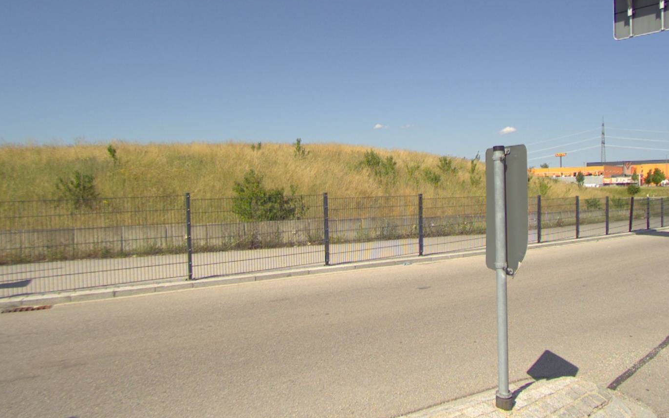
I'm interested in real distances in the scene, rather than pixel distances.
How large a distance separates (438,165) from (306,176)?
1466cm

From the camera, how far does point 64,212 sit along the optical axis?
14874mm

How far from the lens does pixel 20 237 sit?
1099 cm

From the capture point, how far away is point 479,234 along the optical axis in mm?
18178

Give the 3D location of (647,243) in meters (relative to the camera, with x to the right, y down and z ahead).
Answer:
(9.41, 1.01, 14.15)

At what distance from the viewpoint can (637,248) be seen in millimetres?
12712

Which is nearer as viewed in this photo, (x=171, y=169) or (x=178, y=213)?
(x=178, y=213)

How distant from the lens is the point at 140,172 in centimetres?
1830

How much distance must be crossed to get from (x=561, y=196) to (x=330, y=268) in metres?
35.7

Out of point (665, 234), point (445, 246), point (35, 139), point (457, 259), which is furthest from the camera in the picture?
point (35, 139)

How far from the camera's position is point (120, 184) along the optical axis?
16988 millimetres

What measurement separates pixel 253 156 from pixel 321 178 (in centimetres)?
436

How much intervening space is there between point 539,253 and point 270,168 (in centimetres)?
1343

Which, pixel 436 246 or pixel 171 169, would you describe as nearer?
pixel 436 246

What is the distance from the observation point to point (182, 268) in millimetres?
9315

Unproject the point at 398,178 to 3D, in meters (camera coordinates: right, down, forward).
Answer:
(3.51, -1.59, 26.37)

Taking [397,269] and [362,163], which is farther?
[362,163]

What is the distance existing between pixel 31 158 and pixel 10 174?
1356mm

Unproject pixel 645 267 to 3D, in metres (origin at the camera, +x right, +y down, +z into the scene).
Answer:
(6.30, 1.14, 9.53)

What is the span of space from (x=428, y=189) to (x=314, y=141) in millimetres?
15984

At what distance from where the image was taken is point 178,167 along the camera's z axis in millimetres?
21563

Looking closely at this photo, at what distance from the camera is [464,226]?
18.6m

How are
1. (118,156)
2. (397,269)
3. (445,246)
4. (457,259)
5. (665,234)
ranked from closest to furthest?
(397,269) → (457,259) → (445,246) → (665,234) → (118,156)
